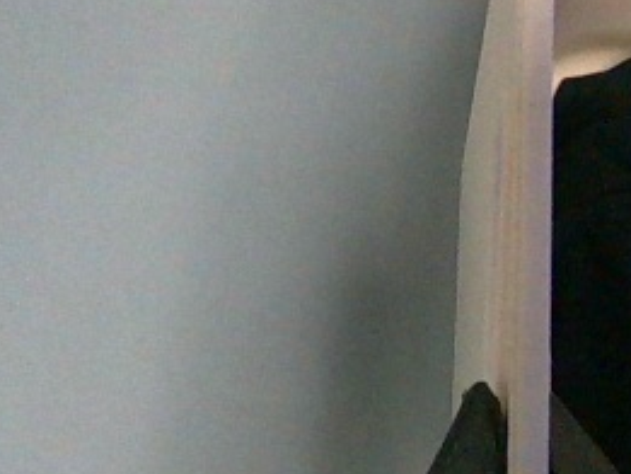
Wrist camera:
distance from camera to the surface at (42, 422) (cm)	36.4
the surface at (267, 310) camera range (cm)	36.2
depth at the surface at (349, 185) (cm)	36.7
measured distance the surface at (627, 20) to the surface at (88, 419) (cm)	23.5
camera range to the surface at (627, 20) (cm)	29.7
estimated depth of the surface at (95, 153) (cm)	38.2
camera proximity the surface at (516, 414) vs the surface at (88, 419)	surface at (516, 414)
